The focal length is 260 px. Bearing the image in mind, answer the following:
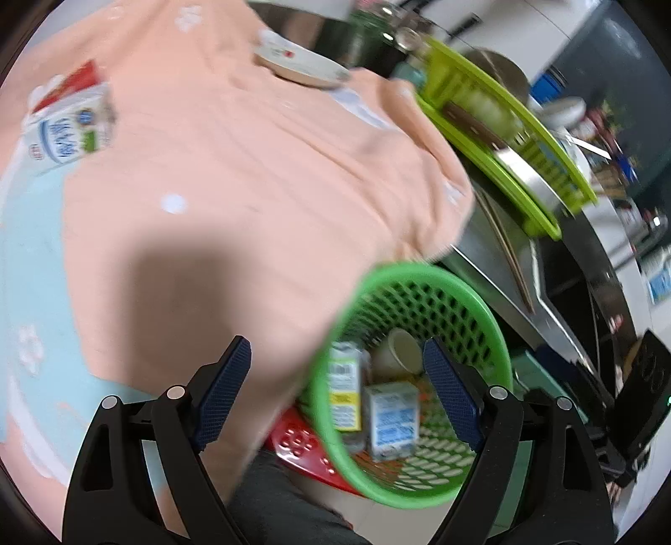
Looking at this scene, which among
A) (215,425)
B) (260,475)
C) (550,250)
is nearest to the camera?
(215,425)

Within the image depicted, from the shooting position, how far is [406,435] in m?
0.290

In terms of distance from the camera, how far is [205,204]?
0.180 metres

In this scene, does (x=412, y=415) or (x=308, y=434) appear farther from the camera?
(x=308, y=434)

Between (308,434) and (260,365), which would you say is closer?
(260,365)

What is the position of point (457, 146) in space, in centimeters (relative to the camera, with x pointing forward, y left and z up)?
(39.0, -21.5, 22.3)

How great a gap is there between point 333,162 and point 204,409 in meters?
0.242

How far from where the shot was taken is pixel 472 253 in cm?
30.0

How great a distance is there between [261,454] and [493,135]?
0.578 metres

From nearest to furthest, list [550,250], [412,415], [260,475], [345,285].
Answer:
[345,285], [260,475], [412,415], [550,250]

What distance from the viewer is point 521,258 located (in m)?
0.364

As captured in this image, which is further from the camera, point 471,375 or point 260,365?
point 260,365

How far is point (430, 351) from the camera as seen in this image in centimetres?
10.8

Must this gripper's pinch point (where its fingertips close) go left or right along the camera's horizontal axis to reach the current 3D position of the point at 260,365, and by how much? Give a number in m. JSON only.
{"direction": "left", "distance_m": 0.047}

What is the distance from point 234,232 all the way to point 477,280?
28.6 centimetres

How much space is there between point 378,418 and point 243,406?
0.219 metres

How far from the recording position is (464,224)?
1.062ft

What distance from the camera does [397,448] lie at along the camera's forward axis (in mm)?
284

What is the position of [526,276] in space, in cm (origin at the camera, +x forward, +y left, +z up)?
(34.7, -31.3, -0.8)

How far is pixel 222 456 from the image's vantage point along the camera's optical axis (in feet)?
0.363

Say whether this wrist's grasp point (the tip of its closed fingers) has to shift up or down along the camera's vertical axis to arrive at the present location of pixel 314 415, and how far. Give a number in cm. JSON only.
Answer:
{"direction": "down", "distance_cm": 7.8}

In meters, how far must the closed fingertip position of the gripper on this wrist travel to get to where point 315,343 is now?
0.044

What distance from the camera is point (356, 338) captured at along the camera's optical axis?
0.361 meters

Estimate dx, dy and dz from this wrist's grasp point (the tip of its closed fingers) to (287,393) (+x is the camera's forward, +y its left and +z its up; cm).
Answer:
(1.8, 3.1, -4.2)

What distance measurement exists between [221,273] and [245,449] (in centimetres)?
11.5

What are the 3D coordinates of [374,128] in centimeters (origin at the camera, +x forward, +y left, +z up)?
(34.5, -5.5, 21.5)

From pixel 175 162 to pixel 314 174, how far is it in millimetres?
134
